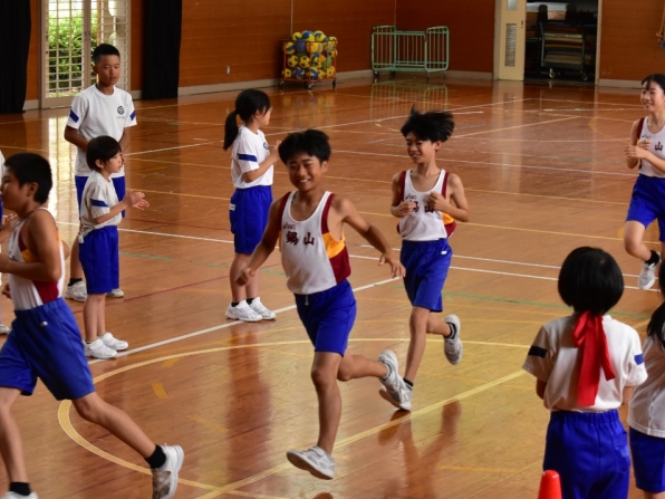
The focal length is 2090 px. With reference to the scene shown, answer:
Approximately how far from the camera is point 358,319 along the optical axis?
14826 mm

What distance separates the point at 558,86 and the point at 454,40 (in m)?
4.30

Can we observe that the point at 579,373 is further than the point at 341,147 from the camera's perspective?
No

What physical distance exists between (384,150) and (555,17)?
2022cm

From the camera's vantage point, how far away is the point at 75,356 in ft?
30.0

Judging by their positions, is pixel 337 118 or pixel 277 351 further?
pixel 337 118

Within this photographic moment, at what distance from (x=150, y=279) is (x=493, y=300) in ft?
9.63

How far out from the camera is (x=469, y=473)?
1012 cm

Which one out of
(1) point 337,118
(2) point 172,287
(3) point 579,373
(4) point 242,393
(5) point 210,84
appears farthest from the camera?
(5) point 210,84

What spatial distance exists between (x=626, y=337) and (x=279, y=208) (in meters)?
3.25

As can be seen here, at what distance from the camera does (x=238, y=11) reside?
141 feet

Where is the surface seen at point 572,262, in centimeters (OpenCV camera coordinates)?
(83, 5, 727)

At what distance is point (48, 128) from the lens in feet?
106

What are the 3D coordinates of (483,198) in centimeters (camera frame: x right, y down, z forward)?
(168, -57, 2331)

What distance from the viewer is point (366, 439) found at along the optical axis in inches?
431

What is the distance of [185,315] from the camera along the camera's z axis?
49.4 feet

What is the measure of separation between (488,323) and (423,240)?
10.1ft

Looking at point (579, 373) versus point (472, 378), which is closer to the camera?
point (579, 373)

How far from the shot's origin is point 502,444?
35.4 feet

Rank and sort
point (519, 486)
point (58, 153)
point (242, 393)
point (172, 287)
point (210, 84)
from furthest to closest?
1. point (210, 84)
2. point (58, 153)
3. point (172, 287)
4. point (242, 393)
5. point (519, 486)

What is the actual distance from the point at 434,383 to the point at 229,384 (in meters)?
1.23

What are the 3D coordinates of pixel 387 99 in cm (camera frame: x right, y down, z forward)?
(105, -285, 3990)

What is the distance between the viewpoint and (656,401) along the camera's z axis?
7.97 meters
